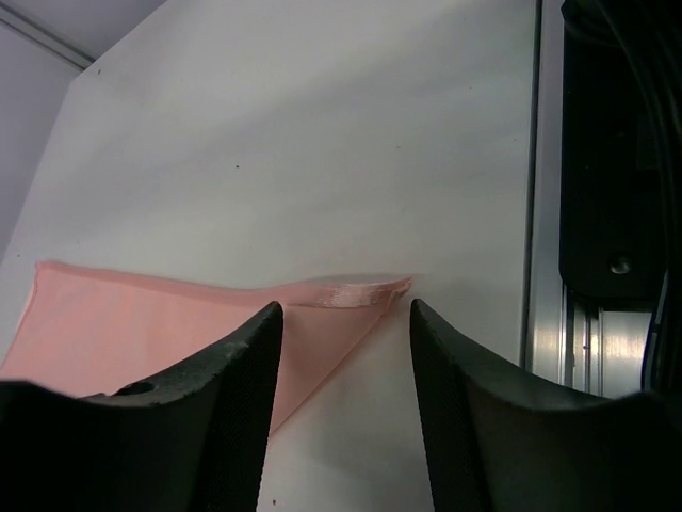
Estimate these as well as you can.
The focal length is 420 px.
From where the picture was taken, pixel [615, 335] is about 11.6 cm away.
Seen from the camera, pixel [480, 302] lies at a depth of 14.4 cm.
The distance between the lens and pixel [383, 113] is 20.3 cm.
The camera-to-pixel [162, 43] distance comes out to 45.0 cm.
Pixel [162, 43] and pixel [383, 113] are 36.7 cm apart.
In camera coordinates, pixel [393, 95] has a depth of 20.2 cm.
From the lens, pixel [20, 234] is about 58.3 cm away.
